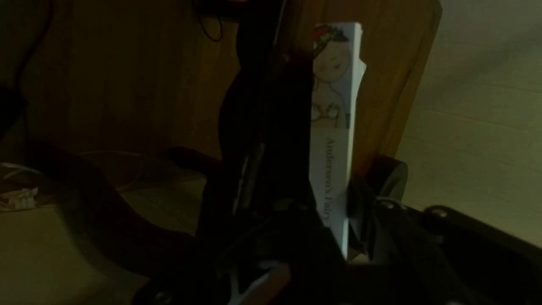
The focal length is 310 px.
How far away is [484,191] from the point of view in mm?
722

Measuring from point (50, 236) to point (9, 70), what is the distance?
27.6 cm

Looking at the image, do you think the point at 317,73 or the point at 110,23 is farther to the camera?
the point at 110,23

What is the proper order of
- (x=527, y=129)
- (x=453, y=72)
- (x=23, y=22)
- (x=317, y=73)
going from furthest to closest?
(x=453, y=72) → (x=527, y=129) → (x=23, y=22) → (x=317, y=73)

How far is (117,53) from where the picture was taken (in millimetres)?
625

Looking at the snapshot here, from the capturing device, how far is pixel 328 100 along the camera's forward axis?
15.1cm

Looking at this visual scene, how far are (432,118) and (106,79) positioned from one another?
0.75 meters

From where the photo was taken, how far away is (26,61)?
0.52m

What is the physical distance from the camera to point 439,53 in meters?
0.76

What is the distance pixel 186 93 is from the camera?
78.4 centimetres

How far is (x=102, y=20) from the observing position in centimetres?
58.6

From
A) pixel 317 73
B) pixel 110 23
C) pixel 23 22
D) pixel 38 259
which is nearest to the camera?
pixel 317 73

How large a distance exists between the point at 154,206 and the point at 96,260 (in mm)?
227

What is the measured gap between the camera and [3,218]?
52.3 cm

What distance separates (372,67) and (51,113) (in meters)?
0.56

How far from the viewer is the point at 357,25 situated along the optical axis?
143 millimetres

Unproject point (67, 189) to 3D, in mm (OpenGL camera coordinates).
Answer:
(-311, -53, -470)

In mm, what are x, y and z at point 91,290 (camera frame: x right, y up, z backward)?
(-243, -182, -415)

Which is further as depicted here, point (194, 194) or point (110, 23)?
point (194, 194)

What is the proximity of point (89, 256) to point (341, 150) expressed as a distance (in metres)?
0.48

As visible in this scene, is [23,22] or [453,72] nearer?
[23,22]

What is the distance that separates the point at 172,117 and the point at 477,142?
0.73 m

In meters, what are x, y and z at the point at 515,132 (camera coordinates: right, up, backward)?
(0.534, 0.048, -0.685)
